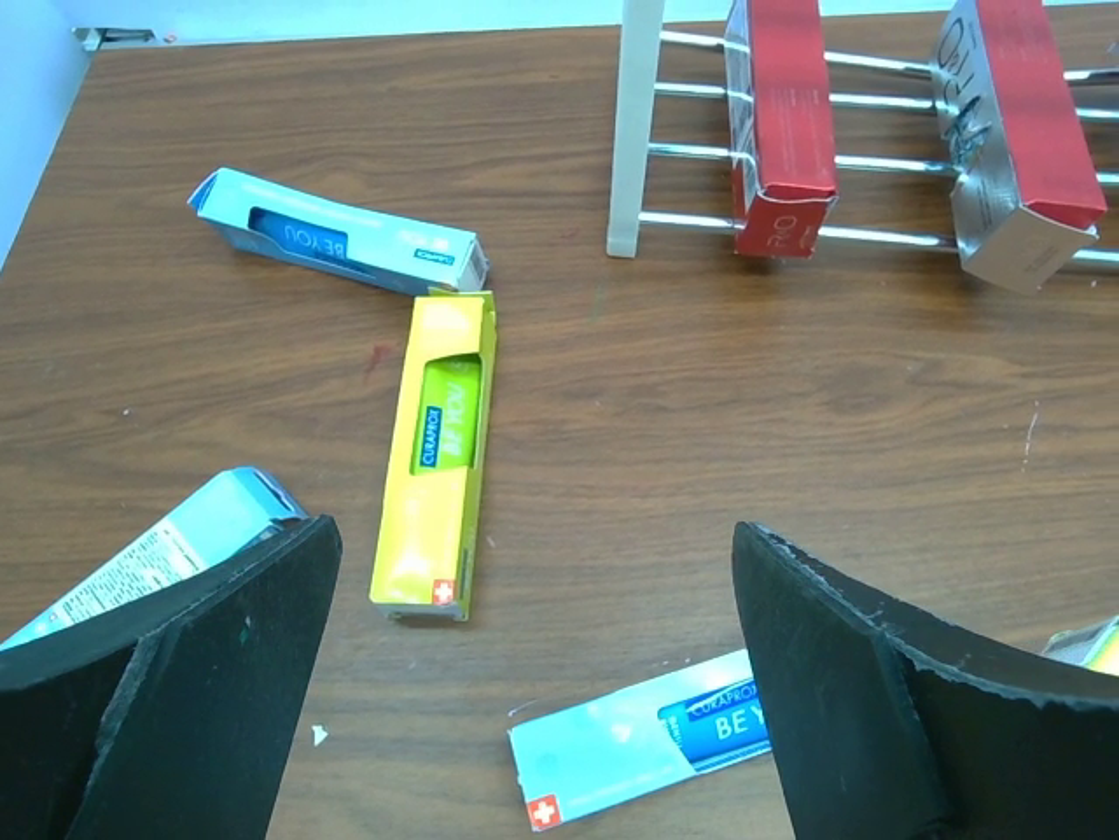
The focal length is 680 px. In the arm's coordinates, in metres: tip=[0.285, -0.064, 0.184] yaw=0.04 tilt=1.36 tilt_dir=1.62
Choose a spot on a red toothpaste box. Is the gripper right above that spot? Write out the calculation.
Red toothpaste box: at (1027, 196)
Spot straight below the gripper: (559, 677)
Gap right in the image ≈ 0.225 m
Gap up in the image ≈ 0.200 m
Image right, in the arm's axes = (cos(yaw), sin(yaw)) = (cos(0.04), sin(0.04)) = (0.999, 0.040)
Image up, in the arm's axes = (-sin(yaw), cos(yaw)) = (-0.040, 0.999)
Move = gap right * image right + gap up * image up = 0.225 * (0.999, 0.040) + 0.200 * (-0.040, 0.999) = (0.217, 0.209) m
Target = tip + move = (0.285, -0.064) + (0.217, 0.209) = (0.502, 0.145) m
Distance to move = sqrt(0.217^2 + 0.209^2) = 0.301 m
Lined up (within 0.02 m)? 0.301 >= 0.02, so no
